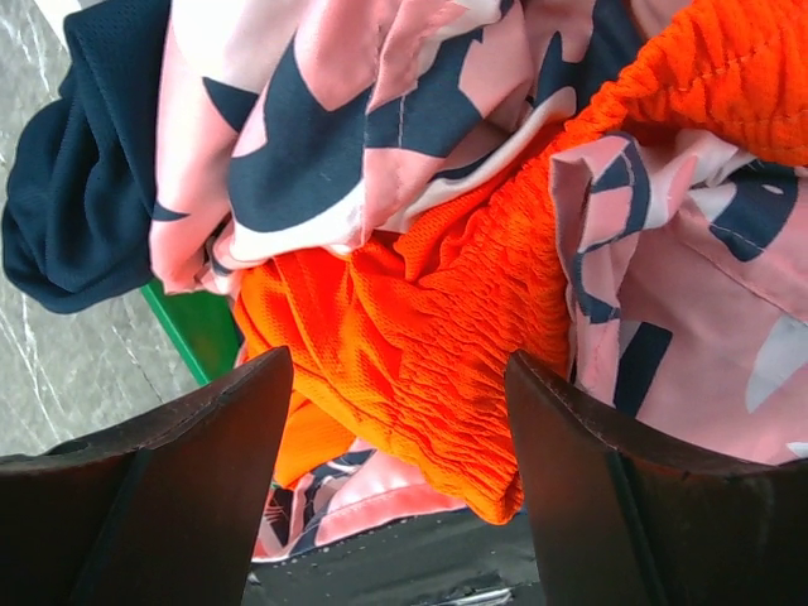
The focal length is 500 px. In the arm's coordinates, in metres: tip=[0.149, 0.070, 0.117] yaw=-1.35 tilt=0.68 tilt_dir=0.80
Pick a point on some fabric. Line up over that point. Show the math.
Fabric: at (431, 306)
Where the gripper would land: (416, 343)
Offset right in the image: about 0.003 m
Offset up in the image: about 0.012 m
Image right, in the arm's axes = (cos(yaw), sin(yaw)) = (cos(-1.35), sin(-1.35)) = (0.219, -0.976)
Image up, in the arm's axes = (-sin(yaw), cos(yaw)) = (0.976, 0.219)
Move = offset right * image right + offset up * image up = 0.003 * (0.219, -0.976) + 0.012 * (0.976, 0.219) = (0.012, 0.000) m
Goal = tip + move = (0.149, 0.070) + (0.012, 0.000) = (0.161, 0.070) m
Distance to move = sqrt(0.012^2 + 0.000^2) = 0.012 m
Lined up before the move (within 0.02 m)? 0.012 < 0.02, so yes
